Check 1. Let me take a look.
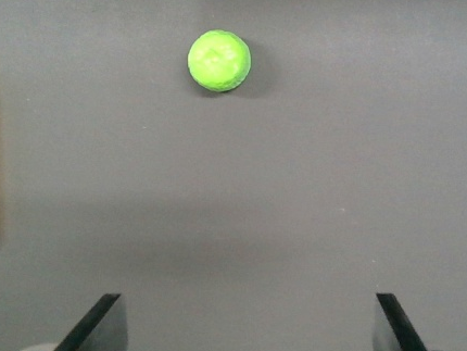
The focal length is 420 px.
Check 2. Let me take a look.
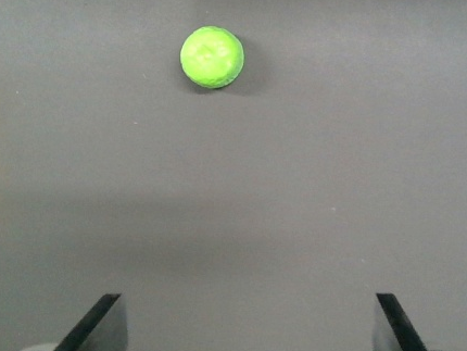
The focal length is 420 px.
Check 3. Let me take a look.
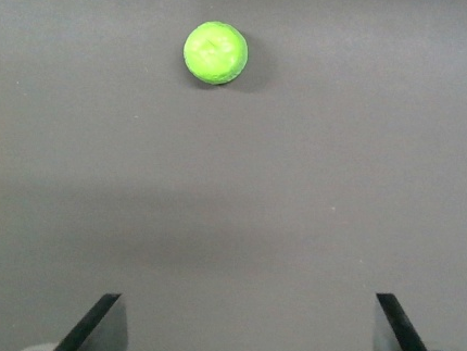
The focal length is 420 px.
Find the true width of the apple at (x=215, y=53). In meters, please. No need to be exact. ~0.07 metres
